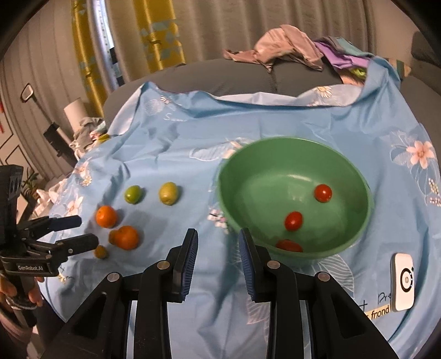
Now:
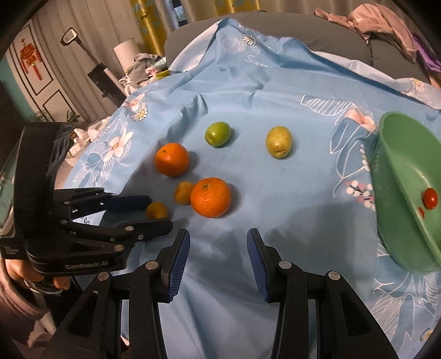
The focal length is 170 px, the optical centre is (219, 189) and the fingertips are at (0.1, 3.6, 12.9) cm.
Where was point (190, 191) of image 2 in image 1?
[116, 235]
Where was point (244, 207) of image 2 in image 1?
[147, 241]
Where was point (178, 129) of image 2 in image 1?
[109, 194]
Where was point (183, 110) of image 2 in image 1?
[112, 178]
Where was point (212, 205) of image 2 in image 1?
[125, 242]
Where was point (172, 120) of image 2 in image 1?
[105, 187]
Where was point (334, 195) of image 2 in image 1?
[200, 223]
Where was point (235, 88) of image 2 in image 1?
[146, 154]
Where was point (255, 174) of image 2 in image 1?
[154, 218]
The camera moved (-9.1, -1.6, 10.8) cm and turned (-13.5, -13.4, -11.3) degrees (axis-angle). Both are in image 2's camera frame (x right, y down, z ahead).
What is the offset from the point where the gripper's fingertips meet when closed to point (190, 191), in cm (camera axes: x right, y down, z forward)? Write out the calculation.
In image 1: (116, 235)
Lens distortion: too large to triangulate
Depth: about 18.5 cm
Right of the camera = (x - centre x) * depth / focal length = (190 - 219) * 18.5 / 170 = -3.2 cm
Down from the camera = (y - centre y) * depth / focal length = (191 - 189) * 18.5 / 170 = 0.2 cm
Offset = (right, down, depth) - fingertips = (-3.2, 0.2, 18.5) - (0.1, 3.6, 12.9) = (-3.3, -3.4, 5.6) cm
Between the fingers? no
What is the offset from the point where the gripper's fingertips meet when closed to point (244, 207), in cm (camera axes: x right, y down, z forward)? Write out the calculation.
In image 1: (147, 241)
Lens distortion: too large to triangulate
Depth: about 17.9 cm
Right of the camera = (x - centre x) * depth / focal length = (244 - 219) * 17.9 / 170 = 2.6 cm
Down from the camera = (y - centre y) * depth / focal length = (207 - 189) * 17.9 / 170 = 1.9 cm
Offset = (right, down, depth) - fingertips = (2.6, 1.9, 17.9) - (0.1, 3.6, 12.9) = (2.5, -1.7, 5.0) cm
Between the fingers? no
